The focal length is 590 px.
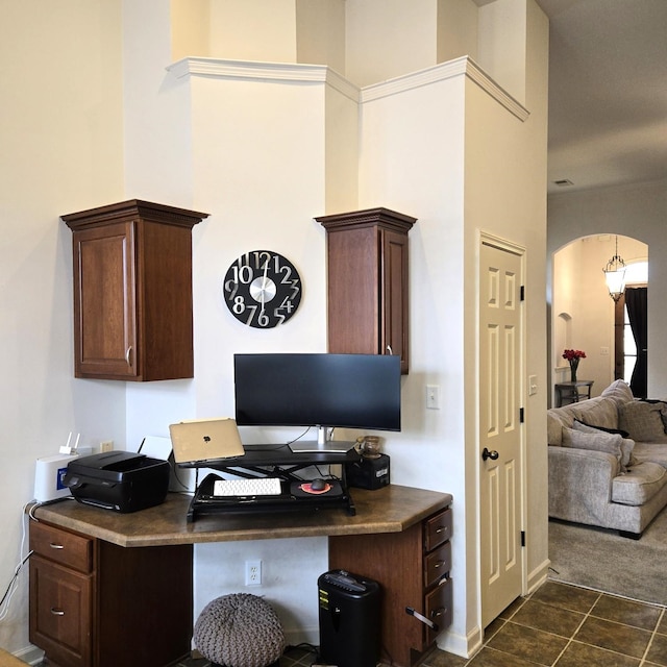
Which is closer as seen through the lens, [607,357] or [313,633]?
[313,633]

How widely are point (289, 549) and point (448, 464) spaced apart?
0.89m

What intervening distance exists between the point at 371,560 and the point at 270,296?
1.34 meters

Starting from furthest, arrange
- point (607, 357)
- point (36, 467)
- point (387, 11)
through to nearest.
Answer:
point (607, 357) > point (387, 11) > point (36, 467)

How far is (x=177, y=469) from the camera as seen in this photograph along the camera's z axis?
2.84m

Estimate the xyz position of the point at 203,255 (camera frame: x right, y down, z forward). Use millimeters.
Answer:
(-626, -375, 2842)

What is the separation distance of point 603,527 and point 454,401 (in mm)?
2500

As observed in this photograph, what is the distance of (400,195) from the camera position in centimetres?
302

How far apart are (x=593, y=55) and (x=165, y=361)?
3616mm

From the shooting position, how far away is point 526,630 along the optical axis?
3037 mm

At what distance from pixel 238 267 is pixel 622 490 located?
335 cm

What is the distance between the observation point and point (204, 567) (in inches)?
111

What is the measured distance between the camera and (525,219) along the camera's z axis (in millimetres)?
3490

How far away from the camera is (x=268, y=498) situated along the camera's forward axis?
94.7 inches

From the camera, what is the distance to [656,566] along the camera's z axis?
3855mm

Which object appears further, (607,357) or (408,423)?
(607,357)

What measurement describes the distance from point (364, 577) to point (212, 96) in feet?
7.86

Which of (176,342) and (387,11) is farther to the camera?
(387,11)

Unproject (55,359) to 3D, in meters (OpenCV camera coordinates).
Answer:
(-1.33, 0.12, 2.82)

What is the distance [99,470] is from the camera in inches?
99.7

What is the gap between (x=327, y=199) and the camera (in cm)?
294

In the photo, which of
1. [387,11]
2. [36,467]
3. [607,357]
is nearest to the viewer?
[36,467]

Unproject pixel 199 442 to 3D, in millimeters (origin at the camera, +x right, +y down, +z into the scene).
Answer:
(-585, 475, 2570)
